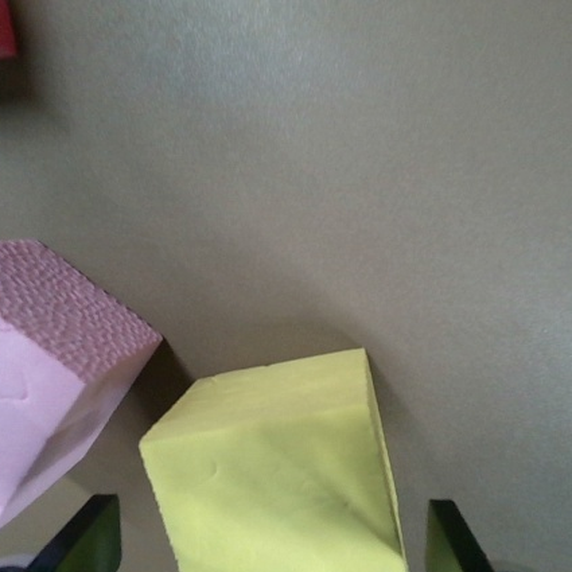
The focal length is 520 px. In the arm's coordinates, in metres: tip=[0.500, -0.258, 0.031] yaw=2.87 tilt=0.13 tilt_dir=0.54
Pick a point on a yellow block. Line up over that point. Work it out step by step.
Yellow block: at (275, 493)
Spot straight below the gripper: (274, 525)
Gap right in the image: about 0.004 m
Gap up in the image: about 0.022 m
Image right, in the arm's axes = (cos(yaw), sin(yaw)) = (cos(2.87), sin(2.87)) = (-0.963, 0.268)
Image up, in the arm's axes = (-sin(yaw), cos(yaw)) = (-0.268, -0.963)
Move = gap right * image right + gap up * image up = 0.004 * (-0.963, 0.268) + 0.022 * (-0.268, -0.963) = (-0.010, -0.020) m
New position = tip + move = (0.500, -0.258) + (-0.010, -0.020) = (0.490, -0.278) m
Length of the move = sqrt((-0.010)^2 + (-0.020)^2) = 0.022 m
Lined up already (within 0.02 m)? 0.022 >= 0.02, so no
